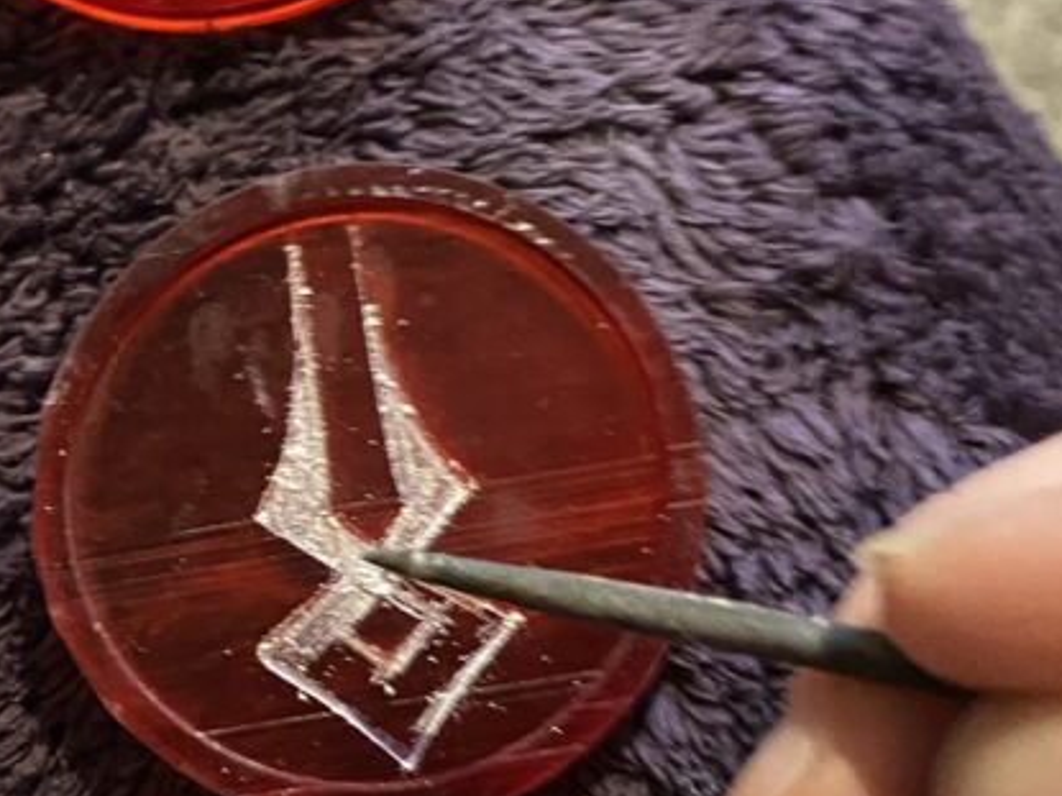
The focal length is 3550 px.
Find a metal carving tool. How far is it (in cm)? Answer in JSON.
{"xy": [674, 618], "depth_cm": 22.6}
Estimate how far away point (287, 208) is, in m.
0.275
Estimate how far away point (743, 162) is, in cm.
27.7
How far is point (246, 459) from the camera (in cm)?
27.0
